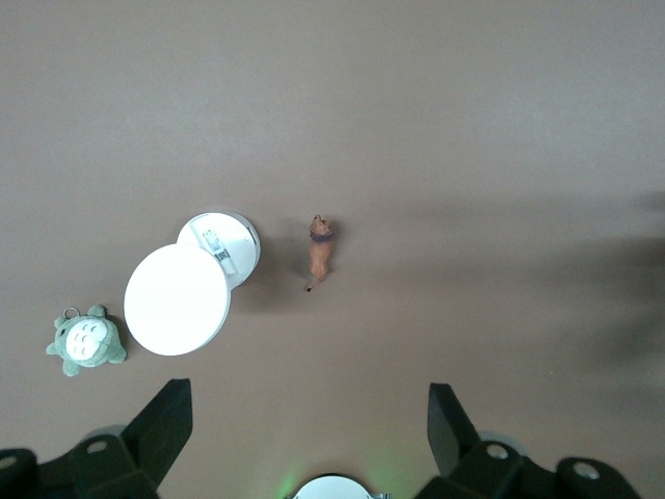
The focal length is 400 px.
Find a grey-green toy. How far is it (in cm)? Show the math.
Position in the image: (86, 342)
Edges: (46, 349), (116, 329)
Size in pixels = sqrt((116 - 46)^2 + (349 - 329)^2) = 73 px
Physical size ≈ 11.6 cm
Distance = focal length * physical size / size in pixels = 400 * 11.6 / 73 = 63.6 cm
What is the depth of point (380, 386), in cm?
67.8
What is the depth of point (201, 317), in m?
0.41
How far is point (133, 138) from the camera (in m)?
0.59
